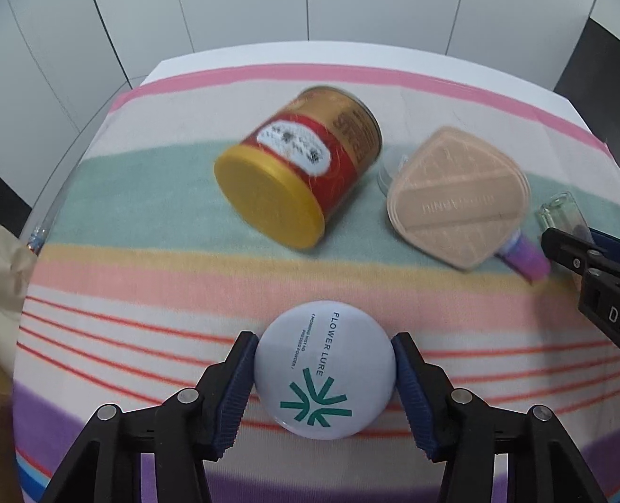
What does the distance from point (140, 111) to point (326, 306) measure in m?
0.248

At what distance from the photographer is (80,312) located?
0.433 ft

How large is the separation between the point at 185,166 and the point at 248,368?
0.138 meters

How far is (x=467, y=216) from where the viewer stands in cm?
11.6

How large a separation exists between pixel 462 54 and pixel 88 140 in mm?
1494

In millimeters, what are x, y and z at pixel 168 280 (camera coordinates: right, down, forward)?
(-74, 14, 139)

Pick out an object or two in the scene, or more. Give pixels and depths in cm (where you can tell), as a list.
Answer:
- striped cloth (145, 288): 13.7 cm
- beige puff case (460, 196): 11.3 cm
- purple tube (526, 257): 12.4 cm
- red-and-gold can (306, 160): 10.3 cm
- white round compact (323, 369): 10.1 cm
- glass bottle (562, 212)

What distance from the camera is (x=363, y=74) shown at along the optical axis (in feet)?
0.720

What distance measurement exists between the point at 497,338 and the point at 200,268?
0.155 m

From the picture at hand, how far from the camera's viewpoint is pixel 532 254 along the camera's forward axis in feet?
0.402

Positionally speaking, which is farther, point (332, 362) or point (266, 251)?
point (266, 251)

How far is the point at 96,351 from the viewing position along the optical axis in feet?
0.400

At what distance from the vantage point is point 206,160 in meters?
0.176

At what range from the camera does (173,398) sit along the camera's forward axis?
71 mm

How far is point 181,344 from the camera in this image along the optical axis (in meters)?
0.124

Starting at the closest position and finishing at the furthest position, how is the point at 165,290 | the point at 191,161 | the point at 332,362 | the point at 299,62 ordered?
the point at 332,362, the point at 165,290, the point at 191,161, the point at 299,62

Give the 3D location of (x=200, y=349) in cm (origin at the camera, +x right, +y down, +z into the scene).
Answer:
(-5.1, 4.5, 12.3)
